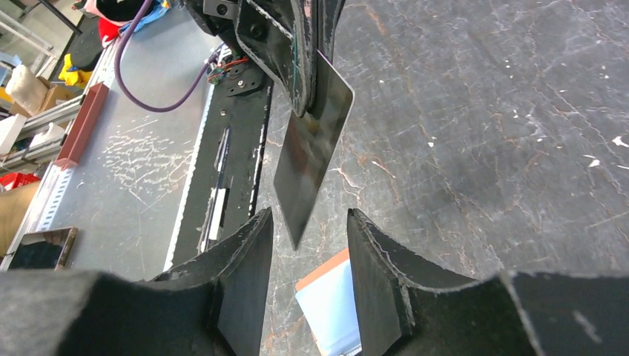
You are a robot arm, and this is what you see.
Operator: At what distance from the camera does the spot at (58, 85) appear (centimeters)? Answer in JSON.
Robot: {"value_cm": 258.1}
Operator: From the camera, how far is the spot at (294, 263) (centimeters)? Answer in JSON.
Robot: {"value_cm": 33.9}
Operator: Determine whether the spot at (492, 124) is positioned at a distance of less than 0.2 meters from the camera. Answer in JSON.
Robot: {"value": false}
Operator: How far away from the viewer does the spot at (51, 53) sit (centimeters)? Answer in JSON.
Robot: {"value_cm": 353.7}
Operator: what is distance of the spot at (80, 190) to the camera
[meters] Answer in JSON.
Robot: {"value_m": 0.600}
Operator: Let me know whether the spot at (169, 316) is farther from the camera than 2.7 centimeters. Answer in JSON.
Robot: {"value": true}
